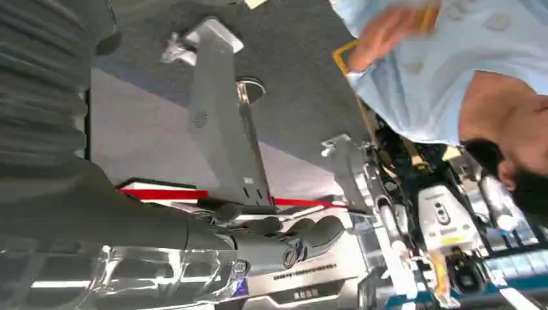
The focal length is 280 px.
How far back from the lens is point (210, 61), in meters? around 1.403 meters
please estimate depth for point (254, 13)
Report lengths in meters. around 1.476 meters
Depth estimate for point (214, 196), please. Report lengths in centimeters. around 119.7 centimeters
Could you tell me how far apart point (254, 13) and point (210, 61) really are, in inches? around 14.2 inches
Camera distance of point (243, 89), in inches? around 78.8 inches
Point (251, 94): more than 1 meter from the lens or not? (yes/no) yes
